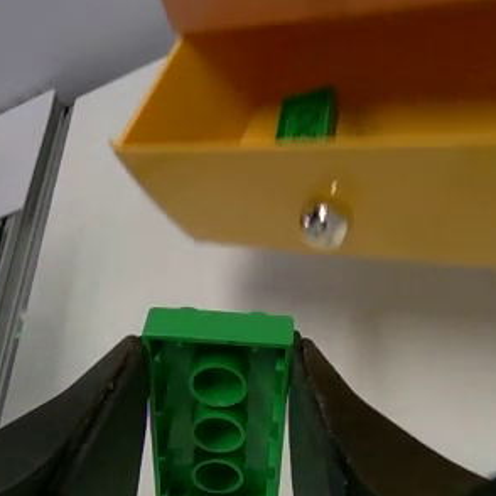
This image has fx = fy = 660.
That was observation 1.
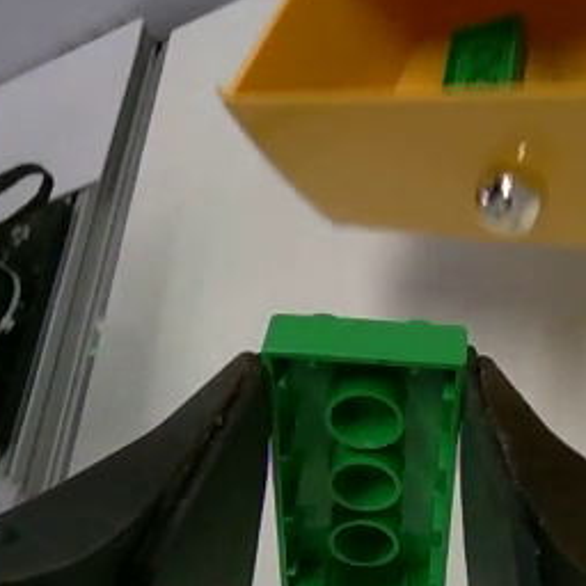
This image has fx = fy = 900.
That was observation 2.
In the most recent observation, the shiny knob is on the right.
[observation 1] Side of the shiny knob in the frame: right.
